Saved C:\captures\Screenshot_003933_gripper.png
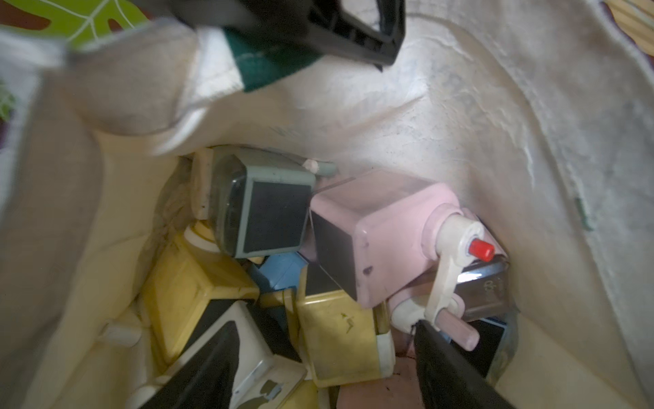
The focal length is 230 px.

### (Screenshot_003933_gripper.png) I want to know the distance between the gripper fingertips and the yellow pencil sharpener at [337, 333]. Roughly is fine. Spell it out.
seventy millimetres

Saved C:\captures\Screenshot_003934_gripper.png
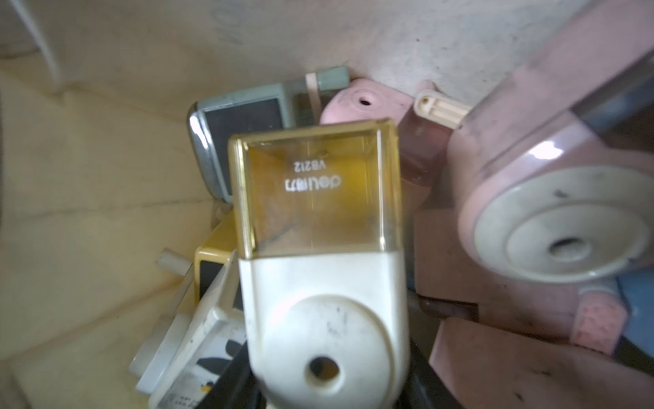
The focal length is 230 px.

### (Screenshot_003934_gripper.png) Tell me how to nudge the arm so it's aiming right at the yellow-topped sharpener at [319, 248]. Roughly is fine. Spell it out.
two millimetres left, then fifty-one millimetres up

